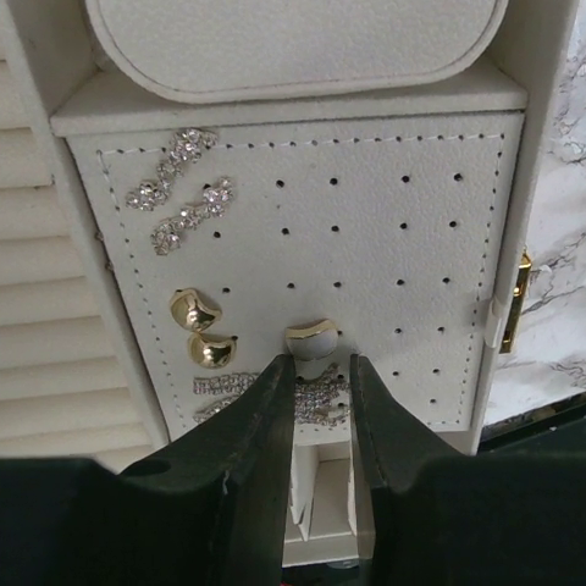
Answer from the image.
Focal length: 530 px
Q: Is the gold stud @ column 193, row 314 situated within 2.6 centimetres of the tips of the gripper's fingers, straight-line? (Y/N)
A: N
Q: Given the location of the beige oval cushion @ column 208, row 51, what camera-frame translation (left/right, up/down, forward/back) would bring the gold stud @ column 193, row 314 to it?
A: right 1.5 centimetres, up 4.7 centimetres, back 4.4 centimetres
